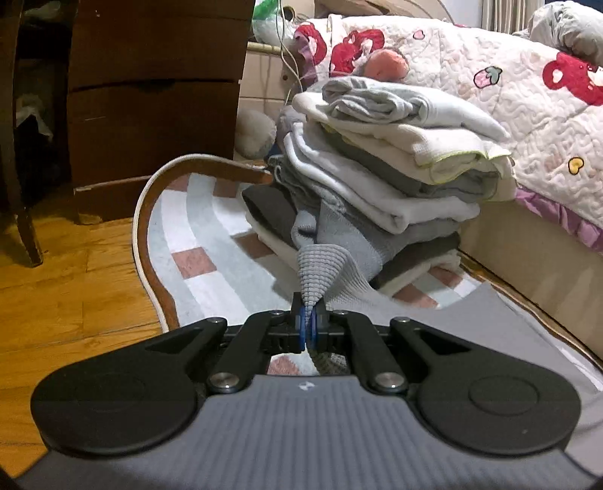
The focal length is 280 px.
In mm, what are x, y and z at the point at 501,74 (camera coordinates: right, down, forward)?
(440, -357, 433)

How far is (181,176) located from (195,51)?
241mm

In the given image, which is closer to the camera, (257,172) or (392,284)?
(392,284)

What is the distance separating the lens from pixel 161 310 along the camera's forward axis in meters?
0.315

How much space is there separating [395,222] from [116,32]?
535 millimetres

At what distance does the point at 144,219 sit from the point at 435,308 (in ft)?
1.676

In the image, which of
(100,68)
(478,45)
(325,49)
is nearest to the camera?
(100,68)

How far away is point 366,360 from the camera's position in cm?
6.8

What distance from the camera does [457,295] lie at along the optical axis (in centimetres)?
44.9

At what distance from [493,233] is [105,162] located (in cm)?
81.7

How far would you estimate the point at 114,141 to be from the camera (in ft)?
1.354

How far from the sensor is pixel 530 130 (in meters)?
0.406

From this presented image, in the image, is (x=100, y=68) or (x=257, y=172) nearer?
(x=100, y=68)

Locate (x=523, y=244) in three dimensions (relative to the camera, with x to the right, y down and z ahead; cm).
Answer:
(47.2, 2.1, 47.1)

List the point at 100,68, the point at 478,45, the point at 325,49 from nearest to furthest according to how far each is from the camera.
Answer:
1. the point at 100,68
2. the point at 478,45
3. the point at 325,49

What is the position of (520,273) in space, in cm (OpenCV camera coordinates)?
(47.8, 8.5, 48.3)

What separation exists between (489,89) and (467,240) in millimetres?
361

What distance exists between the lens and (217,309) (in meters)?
0.340

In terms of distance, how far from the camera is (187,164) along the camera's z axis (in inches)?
19.11

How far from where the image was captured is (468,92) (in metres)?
0.504

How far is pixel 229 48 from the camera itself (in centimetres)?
44.0

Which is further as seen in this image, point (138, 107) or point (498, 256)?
point (498, 256)

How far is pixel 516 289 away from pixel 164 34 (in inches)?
34.62
